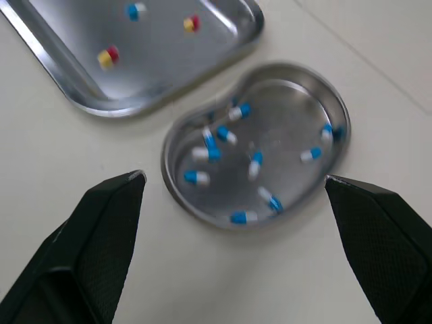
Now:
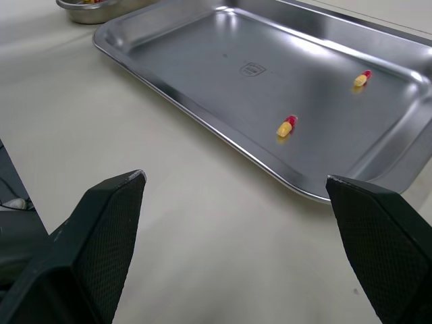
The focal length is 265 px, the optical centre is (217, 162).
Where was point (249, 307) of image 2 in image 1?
[33, 173]
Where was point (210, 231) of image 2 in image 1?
[26, 128]
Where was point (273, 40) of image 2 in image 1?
out of view
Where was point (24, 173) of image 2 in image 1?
out of view
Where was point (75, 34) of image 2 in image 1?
out of view
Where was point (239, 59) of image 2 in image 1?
out of view
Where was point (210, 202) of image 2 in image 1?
[32, 109]
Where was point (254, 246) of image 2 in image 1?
[52, 140]
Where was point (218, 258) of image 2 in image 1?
[25, 144]
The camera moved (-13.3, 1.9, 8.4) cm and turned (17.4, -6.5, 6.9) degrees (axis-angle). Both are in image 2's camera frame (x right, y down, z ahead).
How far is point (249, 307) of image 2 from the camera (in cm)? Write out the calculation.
Same point in image 1: (33, 173)
Lens distortion: small
With the camera's turn undone = (33, 173) rotated by (-17.4, 6.5, -6.9) degrees = (71, 274)
Disparity in x = 71 - 249 = -178 px
Pixels from centre = 71 - 217 = -146 px
Depth = (focal length · move right - pixels from centre · move ahead) / disparity = (265 · (-13.3) - (-146) · 8.4) / (-178) = (-3524.5 - (-1226.4)) / (-178) = -2298.1 / (-178) = 12.9 cm
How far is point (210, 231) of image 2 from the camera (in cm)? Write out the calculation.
Same point in image 1: (26, 128)
Lens distortion: small
With the camera's turn undone = (26, 128) rotated by (-17.4, 6.5, -6.9) degrees = (68, 229)
Disparity in x = 68 - 210 = -142 px
Pixels from centre = 68 - 217 = -149 px
Depth = (focal length · move right - pixels from centre · move ahead) / disparity = (265 · (-13.3) - (-149) · 8.4) / (-142) = (-3524.5 - (-1251.6)) / (-142) = -2272.9 / (-142) = 16.0 cm
